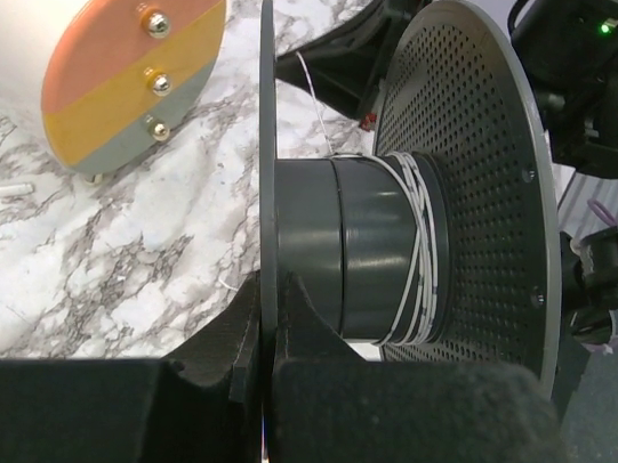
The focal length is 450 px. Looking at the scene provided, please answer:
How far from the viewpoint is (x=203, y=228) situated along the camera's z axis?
533 millimetres

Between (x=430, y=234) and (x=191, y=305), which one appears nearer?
(x=430, y=234)

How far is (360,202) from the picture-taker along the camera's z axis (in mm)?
159

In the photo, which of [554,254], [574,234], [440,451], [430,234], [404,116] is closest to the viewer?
[440,451]

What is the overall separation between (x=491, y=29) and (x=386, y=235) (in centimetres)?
7.5

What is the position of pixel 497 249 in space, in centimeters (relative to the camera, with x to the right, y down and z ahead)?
(5.6, 0.5, 13.5)

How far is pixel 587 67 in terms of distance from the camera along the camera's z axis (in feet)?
0.884

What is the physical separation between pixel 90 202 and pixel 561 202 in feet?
2.281

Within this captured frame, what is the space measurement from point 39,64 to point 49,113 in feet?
0.134

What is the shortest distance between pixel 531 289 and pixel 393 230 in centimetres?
5.1

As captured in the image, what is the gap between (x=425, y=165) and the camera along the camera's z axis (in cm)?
17.5

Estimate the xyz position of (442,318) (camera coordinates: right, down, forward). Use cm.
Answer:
(4.9, 3.2, 16.7)

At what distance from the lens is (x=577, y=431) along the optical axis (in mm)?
580

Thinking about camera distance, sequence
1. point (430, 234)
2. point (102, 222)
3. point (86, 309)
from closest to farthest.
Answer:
point (430, 234) < point (86, 309) < point (102, 222)

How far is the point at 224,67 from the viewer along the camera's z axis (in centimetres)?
63.0

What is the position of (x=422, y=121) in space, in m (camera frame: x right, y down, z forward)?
(0.049, -0.048, 0.193)

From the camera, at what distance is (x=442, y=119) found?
0.173 meters

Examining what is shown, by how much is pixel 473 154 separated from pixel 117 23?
30.5 cm

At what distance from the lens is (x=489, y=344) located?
0.138 m

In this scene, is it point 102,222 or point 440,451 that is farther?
point 102,222

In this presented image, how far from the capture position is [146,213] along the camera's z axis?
0.518 m

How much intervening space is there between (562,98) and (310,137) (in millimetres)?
375

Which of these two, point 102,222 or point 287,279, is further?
point 102,222
